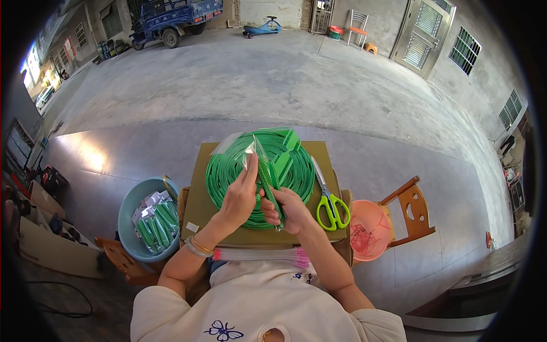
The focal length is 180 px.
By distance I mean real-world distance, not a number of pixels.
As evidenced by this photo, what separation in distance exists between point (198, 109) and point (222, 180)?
4.036 feet

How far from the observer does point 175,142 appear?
1.207 metres

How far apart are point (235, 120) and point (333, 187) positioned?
1042 mm

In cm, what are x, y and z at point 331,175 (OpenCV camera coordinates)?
(19.5, 1.2, 52.2)

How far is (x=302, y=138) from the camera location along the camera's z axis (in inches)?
48.80

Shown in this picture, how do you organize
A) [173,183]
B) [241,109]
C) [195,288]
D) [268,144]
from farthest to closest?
[241,109], [173,183], [268,144], [195,288]

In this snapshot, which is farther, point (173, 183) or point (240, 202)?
point (173, 183)

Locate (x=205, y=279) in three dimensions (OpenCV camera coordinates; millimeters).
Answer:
(-169, 286, 380)

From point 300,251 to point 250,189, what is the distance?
0.224m

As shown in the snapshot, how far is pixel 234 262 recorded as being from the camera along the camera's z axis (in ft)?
1.289

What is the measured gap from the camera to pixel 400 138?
4.292 feet

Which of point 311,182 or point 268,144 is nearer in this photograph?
point 311,182

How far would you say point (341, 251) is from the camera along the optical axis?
454 millimetres

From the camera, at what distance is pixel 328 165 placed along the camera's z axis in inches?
21.55

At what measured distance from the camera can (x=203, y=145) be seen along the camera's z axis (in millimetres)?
591

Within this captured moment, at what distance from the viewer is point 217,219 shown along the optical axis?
304 millimetres

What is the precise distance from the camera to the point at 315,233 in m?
0.301

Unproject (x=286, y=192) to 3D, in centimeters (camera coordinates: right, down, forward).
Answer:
(3.3, 3.8, 32.6)

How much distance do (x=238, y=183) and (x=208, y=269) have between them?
0.310 m

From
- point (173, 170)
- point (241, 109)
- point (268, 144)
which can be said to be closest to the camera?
point (268, 144)

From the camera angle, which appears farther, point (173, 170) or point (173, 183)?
point (173, 170)

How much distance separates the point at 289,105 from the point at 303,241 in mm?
1361

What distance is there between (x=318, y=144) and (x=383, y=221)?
16.83 inches
